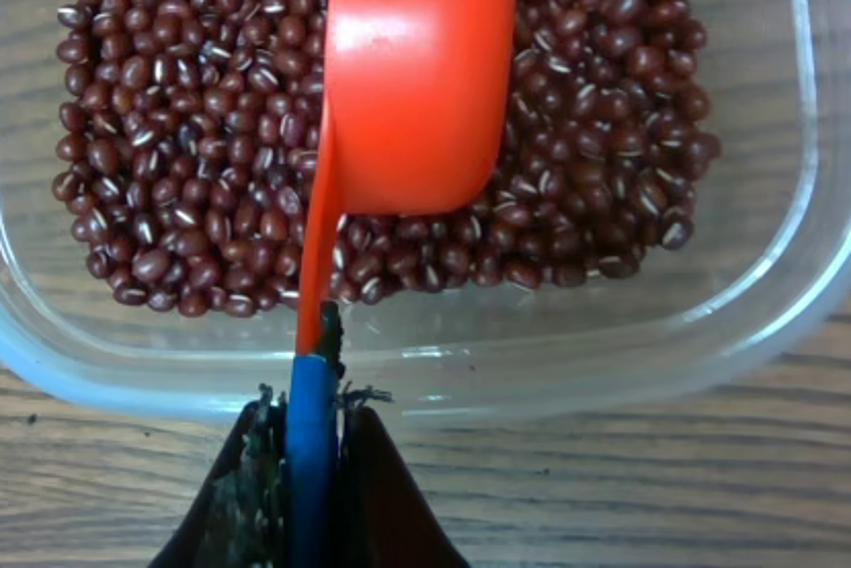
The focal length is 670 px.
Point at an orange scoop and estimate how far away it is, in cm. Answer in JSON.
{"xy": [421, 1], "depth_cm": 10.6}
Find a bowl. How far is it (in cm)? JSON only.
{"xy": [484, 353], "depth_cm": 17.3}
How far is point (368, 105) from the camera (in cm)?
10.8
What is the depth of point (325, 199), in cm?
10.4
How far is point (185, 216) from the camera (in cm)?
14.5
